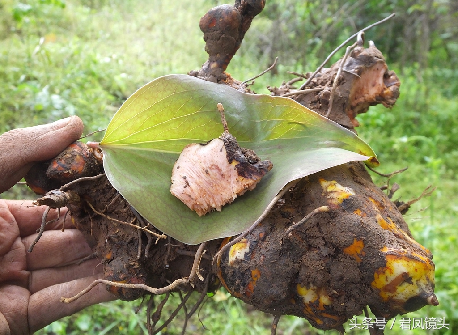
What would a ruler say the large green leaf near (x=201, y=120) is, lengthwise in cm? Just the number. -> 15.1
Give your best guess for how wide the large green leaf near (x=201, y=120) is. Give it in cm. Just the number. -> 8.9
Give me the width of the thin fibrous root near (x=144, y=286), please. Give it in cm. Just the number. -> 0.4
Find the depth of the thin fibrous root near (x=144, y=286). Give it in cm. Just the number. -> 22.2
